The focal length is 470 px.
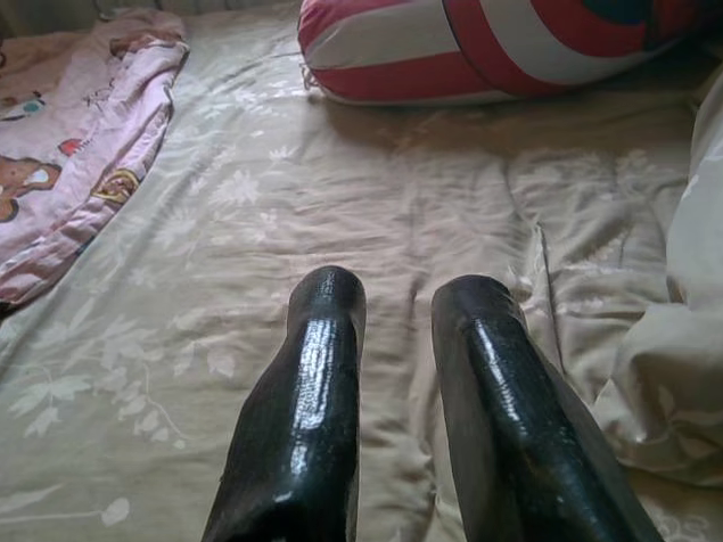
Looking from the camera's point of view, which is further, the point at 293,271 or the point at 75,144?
the point at 75,144

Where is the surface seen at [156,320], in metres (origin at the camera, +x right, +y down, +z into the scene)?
(-0.223, 0.054, 0.501)

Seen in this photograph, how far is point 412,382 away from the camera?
1.322ft

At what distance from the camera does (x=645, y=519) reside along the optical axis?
0.05 metres

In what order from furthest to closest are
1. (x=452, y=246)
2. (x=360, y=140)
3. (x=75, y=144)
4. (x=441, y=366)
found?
1. (x=75, y=144)
2. (x=360, y=140)
3. (x=452, y=246)
4. (x=441, y=366)

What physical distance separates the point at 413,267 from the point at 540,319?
143mm

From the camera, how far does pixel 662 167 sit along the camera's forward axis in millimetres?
567

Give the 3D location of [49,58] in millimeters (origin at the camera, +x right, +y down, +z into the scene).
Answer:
(-740, -504, 1092)

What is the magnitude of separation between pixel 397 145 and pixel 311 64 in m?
0.21

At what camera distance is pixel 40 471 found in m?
0.39

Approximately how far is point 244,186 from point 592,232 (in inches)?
18.26

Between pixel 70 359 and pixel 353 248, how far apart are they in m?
0.32

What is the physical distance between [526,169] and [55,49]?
1157 millimetres

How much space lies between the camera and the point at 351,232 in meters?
0.56

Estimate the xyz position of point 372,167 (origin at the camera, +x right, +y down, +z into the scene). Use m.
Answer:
(0.016, -0.147, 0.661)

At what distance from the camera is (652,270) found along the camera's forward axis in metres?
0.45

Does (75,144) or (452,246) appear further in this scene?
(75,144)

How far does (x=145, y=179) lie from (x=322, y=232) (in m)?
0.33

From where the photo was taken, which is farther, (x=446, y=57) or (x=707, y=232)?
(x=446, y=57)

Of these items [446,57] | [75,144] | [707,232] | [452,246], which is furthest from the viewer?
[75,144]

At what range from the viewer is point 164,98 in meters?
0.87

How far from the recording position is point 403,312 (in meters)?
0.46

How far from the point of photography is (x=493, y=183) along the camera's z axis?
59.5 cm
